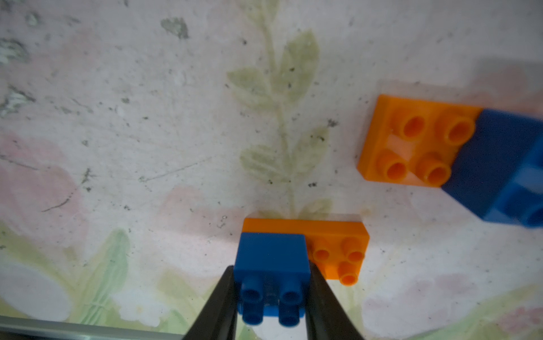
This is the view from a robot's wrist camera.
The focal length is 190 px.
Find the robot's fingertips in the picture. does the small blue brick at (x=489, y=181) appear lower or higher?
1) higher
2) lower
1
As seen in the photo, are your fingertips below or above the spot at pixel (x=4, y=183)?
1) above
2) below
2
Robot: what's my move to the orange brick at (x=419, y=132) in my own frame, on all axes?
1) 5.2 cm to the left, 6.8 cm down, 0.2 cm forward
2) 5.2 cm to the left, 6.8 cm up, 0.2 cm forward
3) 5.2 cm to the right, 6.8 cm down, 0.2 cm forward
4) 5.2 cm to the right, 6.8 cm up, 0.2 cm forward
4
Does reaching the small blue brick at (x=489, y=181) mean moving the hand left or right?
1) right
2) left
1
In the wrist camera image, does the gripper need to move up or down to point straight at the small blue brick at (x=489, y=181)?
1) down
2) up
2
